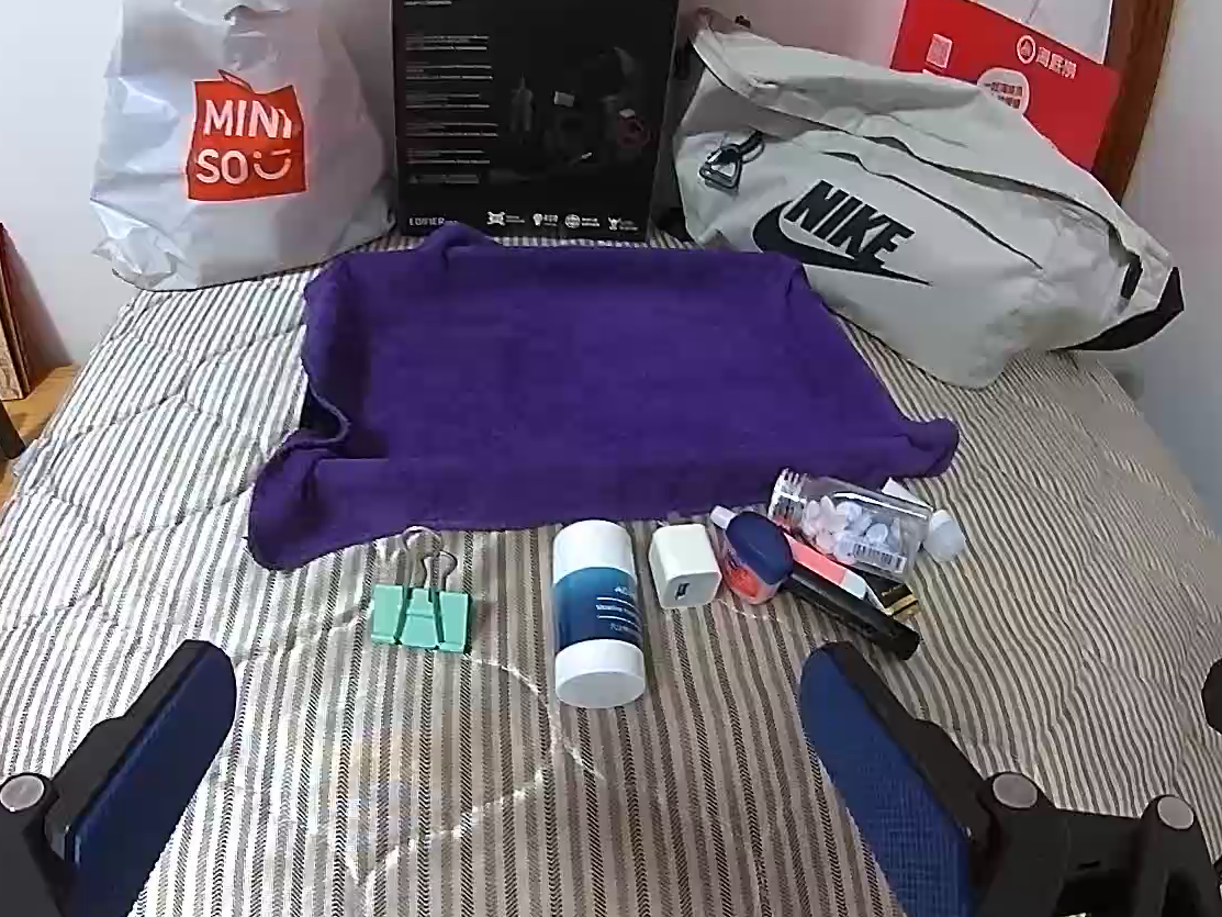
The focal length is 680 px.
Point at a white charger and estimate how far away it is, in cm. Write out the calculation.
Location: (684, 566)
Edge pixels: (676, 524), (693, 607)
Apparent size = √((693 - 676)² + (607 - 524)²) = 85 px
Actual size ≈ 3.9 cm
Distance from the camera = focal length · actual size / apparent size = 680 · 3.9 / 85 = 31.2 cm
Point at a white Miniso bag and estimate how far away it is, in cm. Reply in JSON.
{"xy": [239, 159], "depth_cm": 39.5}
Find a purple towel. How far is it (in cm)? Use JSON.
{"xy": [483, 382], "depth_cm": 40.1}
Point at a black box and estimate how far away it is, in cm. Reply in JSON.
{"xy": [531, 70], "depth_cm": 44.2}
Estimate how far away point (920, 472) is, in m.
0.35
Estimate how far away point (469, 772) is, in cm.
24.2
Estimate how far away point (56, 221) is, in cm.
58.5
